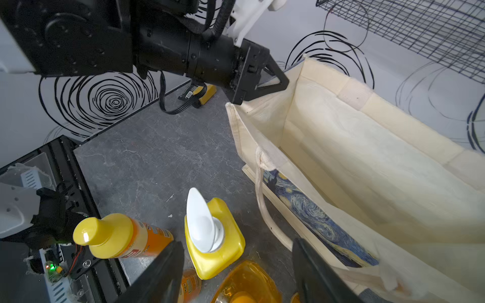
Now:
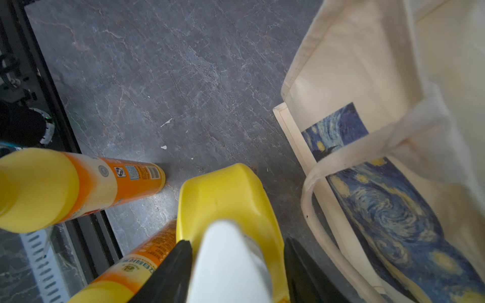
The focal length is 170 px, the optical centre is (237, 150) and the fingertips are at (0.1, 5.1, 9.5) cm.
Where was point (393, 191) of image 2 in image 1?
[301, 190]
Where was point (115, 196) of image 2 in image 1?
[146, 243]
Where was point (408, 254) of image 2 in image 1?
[332, 228]
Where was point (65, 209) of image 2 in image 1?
[125, 245]
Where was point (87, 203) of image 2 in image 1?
[134, 244]
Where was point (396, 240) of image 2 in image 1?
[323, 222]
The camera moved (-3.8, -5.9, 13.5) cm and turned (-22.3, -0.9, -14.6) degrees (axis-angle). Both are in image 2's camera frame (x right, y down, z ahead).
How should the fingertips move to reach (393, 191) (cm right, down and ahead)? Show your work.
Match in image 1: (301, 190)
Lens distortion: small
Without the rotation = (301, 190) rotated by (22.3, 0.9, 14.6) degrees = (298, 139)
Shift in x = 298 - 393 = -95 px
Pixels from centre = 298 - 237 = 61 px
Depth = (focal length * move right - pixels from centre * move ahead) / shift = (170 * (-3.8) - 61 * 13.5) / (-95) = (-646 - 823.5) / (-95) = -1469.5 / (-95) = 15.5 cm
Right of the camera ~ 14.3 cm
Down from the camera ~ 3.5 cm
From the fingertips = (right, down, depth) - fingertips = (14.3, 3.5, 15.5) - (0.1, 5.1, 9.5) = (14.2, -1.6, 6.0) cm
Is that point where the fingertips would close? no
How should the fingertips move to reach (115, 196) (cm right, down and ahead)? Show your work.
Match in image 1: (146, 243)
Lens distortion: small, but non-square pixels can throw off triangulation
Depth ~ 17.3 cm
Right of the camera ~ -12.5 cm
Down from the camera ~ 4.3 cm
From the fingertips = (right, down, depth) - fingertips = (-12.5, 4.3, 17.3) - (0.1, 5.1, 9.5) = (-12.6, -0.8, 7.8) cm
Is that point where the fingertips would close? no
